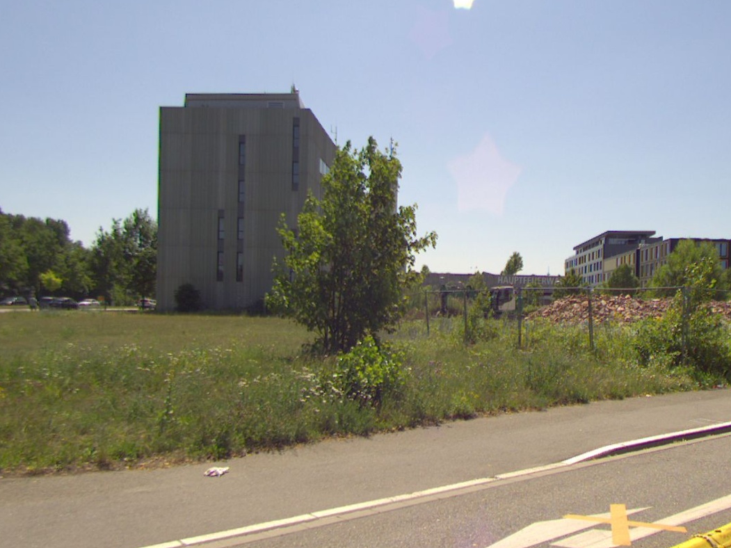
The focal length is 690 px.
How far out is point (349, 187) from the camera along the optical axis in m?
17.5

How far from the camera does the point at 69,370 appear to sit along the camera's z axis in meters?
11.2

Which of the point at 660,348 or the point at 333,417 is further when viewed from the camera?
the point at 660,348

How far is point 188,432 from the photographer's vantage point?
7401mm

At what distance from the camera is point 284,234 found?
56.5 ft

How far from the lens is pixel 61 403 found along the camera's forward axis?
9.12 meters

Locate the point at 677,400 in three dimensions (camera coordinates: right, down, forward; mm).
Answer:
(5189, 2007, 10956)

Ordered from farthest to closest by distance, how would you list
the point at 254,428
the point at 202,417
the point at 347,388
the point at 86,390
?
the point at 86,390
the point at 347,388
the point at 202,417
the point at 254,428

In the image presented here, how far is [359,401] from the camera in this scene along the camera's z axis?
341 inches

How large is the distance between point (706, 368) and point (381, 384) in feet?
28.1

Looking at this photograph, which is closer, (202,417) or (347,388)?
(202,417)

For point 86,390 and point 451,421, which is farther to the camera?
point 86,390

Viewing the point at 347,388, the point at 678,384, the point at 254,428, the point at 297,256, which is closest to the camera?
the point at 254,428

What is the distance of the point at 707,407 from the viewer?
10.2m

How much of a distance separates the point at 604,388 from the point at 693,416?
1.96m

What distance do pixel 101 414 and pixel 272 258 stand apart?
8996mm

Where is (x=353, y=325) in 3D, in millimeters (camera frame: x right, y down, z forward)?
(-245, 1172, 16457)

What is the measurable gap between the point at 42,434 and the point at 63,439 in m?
0.21

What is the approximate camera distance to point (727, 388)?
1264cm

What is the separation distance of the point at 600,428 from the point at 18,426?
6.48 m

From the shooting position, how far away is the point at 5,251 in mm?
64461

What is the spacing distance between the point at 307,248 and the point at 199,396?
7200 millimetres

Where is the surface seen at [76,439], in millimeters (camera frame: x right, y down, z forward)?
(-2746, 1534, 6820)
